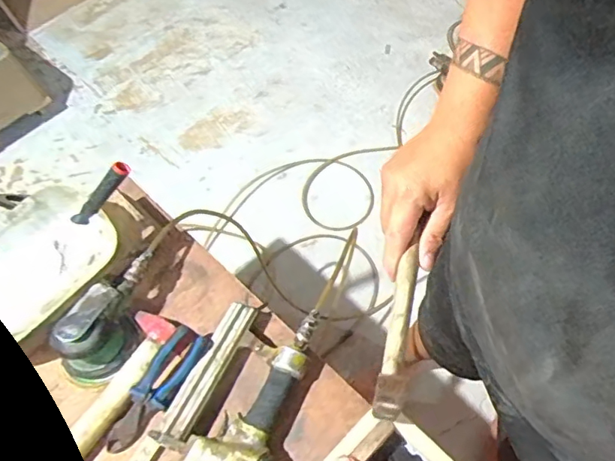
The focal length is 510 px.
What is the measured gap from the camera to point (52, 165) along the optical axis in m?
1.625

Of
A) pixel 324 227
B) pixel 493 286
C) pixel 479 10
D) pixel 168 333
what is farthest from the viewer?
pixel 324 227

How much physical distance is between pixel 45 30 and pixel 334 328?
141.1 centimetres

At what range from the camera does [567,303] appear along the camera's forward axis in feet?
0.729

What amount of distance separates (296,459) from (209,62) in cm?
138.6

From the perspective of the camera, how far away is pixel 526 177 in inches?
9.75

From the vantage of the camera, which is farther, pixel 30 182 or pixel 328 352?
pixel 30 182

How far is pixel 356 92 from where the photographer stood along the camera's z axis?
5.369 feet

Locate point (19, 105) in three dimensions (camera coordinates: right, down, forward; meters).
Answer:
(-0.762, -0.345, 1.605)

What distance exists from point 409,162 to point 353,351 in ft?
2.763

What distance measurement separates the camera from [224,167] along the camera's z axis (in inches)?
61.16

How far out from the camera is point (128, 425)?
744 millimetres

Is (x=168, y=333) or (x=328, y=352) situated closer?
(x=168, y=333)

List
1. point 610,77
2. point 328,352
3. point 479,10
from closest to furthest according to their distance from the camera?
1. point 610,77
2. point 479,10
3. point 328,352

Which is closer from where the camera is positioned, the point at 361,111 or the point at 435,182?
the point at 435,182

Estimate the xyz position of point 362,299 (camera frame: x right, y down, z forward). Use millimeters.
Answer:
(143, 172, 1284)

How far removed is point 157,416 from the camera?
753 mm

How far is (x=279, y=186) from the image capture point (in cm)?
148.9

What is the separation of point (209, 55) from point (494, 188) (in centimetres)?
164.6

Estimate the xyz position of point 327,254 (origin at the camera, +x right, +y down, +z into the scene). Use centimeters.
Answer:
(6.1, 6.2, 137.4)

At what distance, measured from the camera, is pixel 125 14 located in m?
1.917

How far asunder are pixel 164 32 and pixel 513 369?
6.146 feet

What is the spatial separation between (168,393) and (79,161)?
1.076 metres
